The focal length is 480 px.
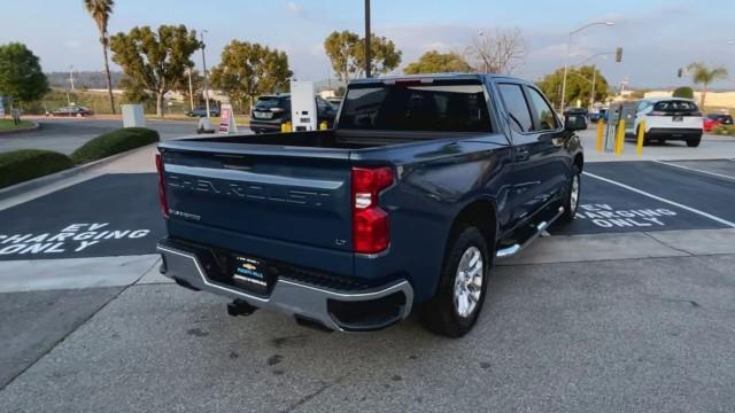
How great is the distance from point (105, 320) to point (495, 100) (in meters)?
3.60

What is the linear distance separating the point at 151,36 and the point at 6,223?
46.0m

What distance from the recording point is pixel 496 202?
3.66 m

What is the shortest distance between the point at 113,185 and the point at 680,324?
945cm

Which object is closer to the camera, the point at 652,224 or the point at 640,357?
the point at 640,357

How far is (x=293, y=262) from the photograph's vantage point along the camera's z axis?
276cm

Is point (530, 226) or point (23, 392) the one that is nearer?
point (23, 392)

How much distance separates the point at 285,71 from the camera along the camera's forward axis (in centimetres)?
5241

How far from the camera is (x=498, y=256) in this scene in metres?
4.01

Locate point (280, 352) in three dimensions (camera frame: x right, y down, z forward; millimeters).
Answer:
(-596, 1006, 3314)

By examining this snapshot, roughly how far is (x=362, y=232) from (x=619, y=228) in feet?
16.8

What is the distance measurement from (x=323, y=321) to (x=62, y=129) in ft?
106

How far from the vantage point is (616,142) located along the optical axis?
1472 cm

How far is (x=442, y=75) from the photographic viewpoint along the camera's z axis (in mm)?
4148

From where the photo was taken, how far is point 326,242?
8.52 feet

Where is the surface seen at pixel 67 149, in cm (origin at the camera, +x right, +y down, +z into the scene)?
(-1052, -199, 1691)

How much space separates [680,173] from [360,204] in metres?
10.8

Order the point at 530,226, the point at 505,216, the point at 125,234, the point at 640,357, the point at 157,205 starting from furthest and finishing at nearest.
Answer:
the point at 157,205
the point at 125,234
the point at 530,226
the point at 505,216
the point at 640,357

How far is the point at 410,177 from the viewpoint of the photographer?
265cm

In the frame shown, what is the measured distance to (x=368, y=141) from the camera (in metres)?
4.55

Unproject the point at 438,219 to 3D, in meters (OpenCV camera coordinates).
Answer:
(0.42, 0.08, 2.90)

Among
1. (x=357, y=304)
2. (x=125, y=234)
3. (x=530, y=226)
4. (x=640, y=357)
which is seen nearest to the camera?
(x=357, y=304)

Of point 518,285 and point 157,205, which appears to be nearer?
point 518,285
